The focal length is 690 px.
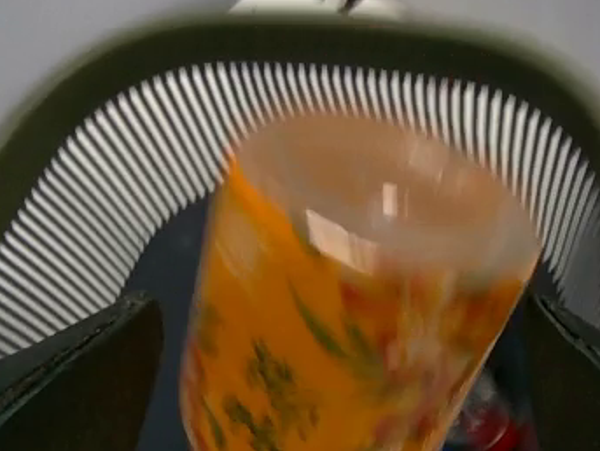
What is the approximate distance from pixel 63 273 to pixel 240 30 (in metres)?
0.135

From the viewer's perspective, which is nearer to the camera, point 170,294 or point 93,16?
point 170,294

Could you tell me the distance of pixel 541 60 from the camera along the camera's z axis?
245mm

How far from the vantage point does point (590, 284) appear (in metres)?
0.242

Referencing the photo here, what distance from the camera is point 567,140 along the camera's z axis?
24.9cm

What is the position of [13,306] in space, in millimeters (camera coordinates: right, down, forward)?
(-118, 34, 294)

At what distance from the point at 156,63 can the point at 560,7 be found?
375mm

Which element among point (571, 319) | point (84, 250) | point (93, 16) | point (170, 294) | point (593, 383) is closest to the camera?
point (593, 383)

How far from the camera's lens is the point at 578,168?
247 millimetres

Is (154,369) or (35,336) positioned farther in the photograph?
(35,336)

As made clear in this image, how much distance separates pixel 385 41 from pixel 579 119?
87 millimetres

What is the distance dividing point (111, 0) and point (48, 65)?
9.2 cm

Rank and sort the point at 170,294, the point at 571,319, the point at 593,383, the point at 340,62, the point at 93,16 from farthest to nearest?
1. the point at 93,16
2. the point at 170,294
3. the point at 340,62
4. the point at 571,319
5. the point at 593,383

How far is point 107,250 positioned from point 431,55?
18.2 centimetres

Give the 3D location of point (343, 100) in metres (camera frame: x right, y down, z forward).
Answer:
(0.021, -0.057, 0.313)

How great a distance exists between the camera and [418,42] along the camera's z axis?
0.899 feet

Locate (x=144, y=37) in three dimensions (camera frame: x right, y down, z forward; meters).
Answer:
(-0.067, -0.082, 0.307)

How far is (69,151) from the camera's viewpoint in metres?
0.310

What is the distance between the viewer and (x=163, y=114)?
33.4 centimetres

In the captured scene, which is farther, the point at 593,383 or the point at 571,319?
the point at 571,319

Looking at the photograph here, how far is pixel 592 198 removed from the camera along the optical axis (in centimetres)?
23.9

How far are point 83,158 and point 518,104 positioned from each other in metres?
0.191

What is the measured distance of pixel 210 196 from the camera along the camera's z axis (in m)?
0.383
